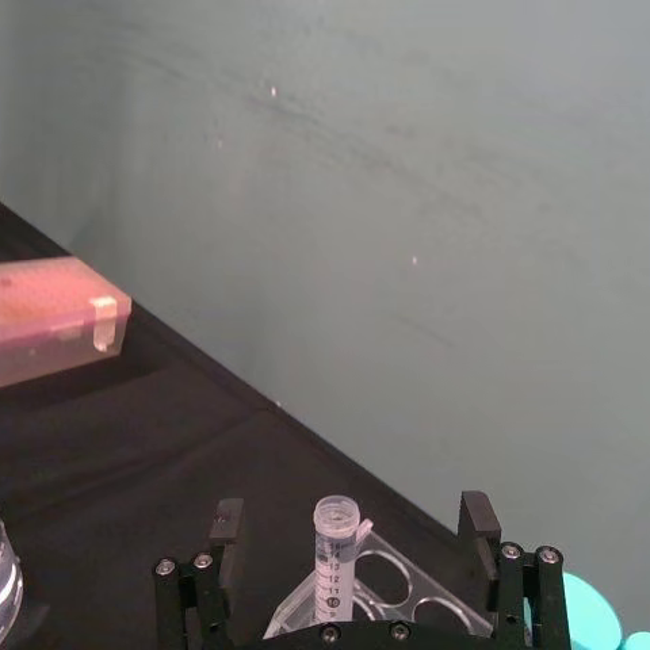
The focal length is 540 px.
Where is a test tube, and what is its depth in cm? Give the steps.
Pixel: (336, 513)
Edge pixels: (316, 559), (355, 559)
Span in pixels = 355 − 316 = 39 px
Physical span ≈ 1.6 cm
Distance = focal length × physical span / span in pixels = 540 × 1.6 / 39 = 22.2 cm
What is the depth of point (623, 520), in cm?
67.8
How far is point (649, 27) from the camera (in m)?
0.542
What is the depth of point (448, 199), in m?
0.699
